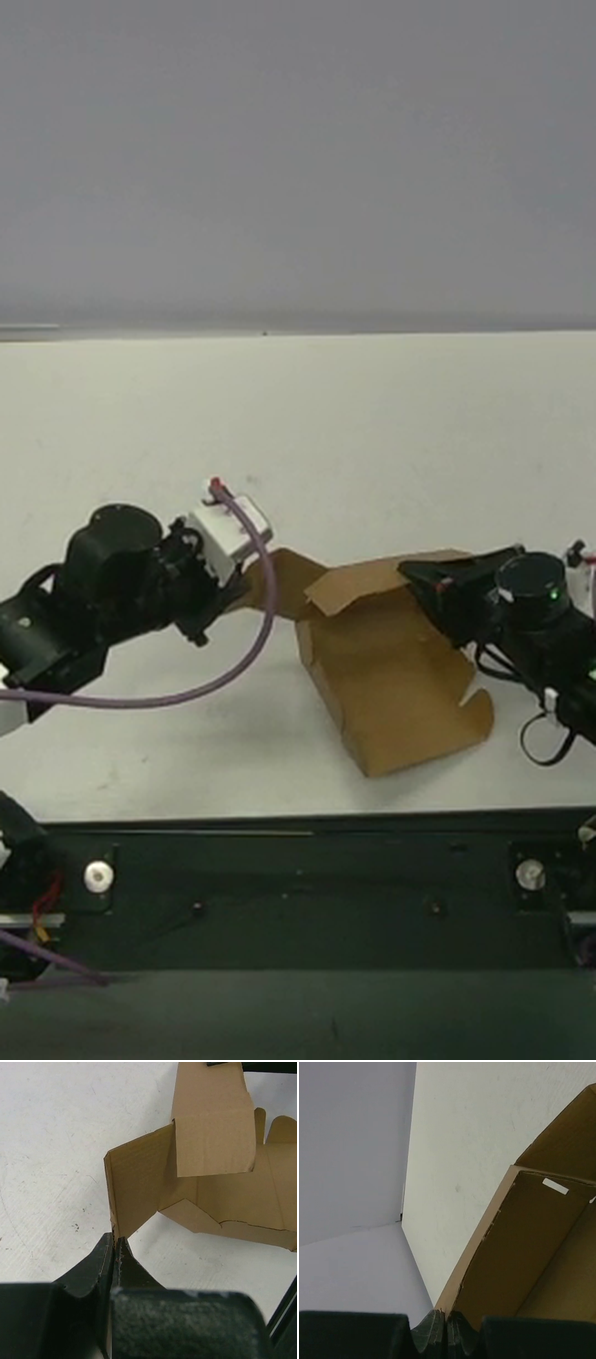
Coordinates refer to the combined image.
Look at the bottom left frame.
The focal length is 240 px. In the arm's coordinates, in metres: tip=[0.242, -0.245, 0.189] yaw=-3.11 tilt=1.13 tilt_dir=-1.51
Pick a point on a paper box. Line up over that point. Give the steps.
Paper box: pixel (217, 1192)
Spot straight below the gripper: (130, 1258)
Offset right in the image ≈ 0.111 m
Offset up in the image ≈ 0.082 m
Image right, in the arm's axes = (cos(yaw), sin(yaw)) = (cos(-3.11), sin(-3.11)) = (-1.000, -0.032)
Image up, in the arm's axes = (-sin(yaw), cos(yaw)) = (0.032, -1.000)
Move = offset right · image right + offset up · image up = 0.111 · (-1.000, -0.032) + 0.082 · (0.032, -1.000) = (-0.108, -0.086) m
Goal = tip + move = (0.242, -0.245) + (-0.108, -0.086) = (0.134, -0.331) m
Length of the move = √((-0.108)² + (-0.086)²) = 0.138 m
Lined up before the move (within 0.02 m)? 0.138 ≥ 0.02, so no
